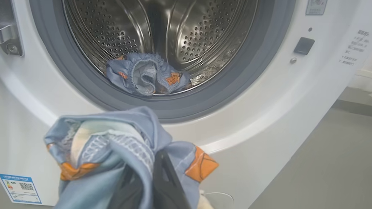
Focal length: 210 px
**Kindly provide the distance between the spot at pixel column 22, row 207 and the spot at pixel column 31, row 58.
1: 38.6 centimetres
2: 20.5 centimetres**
1

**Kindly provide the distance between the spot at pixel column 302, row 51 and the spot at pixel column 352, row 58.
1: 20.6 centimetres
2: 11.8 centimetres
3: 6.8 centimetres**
3

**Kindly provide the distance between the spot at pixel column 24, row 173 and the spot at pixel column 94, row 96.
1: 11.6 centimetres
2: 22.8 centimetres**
2

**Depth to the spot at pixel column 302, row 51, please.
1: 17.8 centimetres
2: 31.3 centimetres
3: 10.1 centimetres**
2

